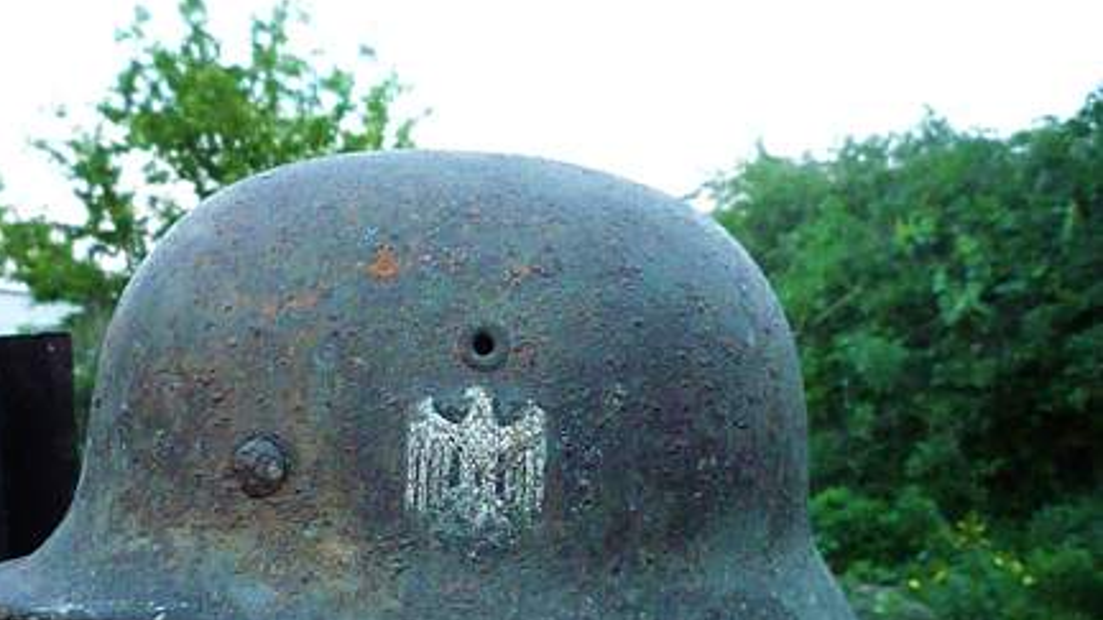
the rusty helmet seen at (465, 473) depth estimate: 22 inches
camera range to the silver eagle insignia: 22 inches
